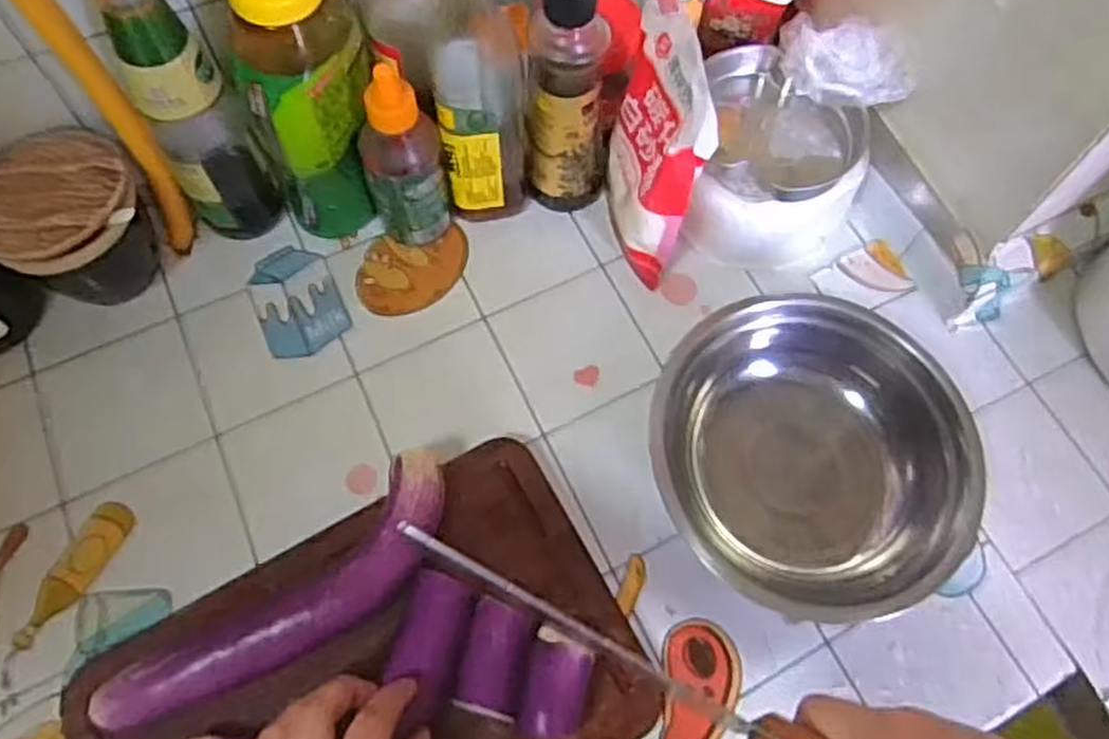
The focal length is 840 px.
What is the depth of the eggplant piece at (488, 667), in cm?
47.6
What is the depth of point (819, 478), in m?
0.52
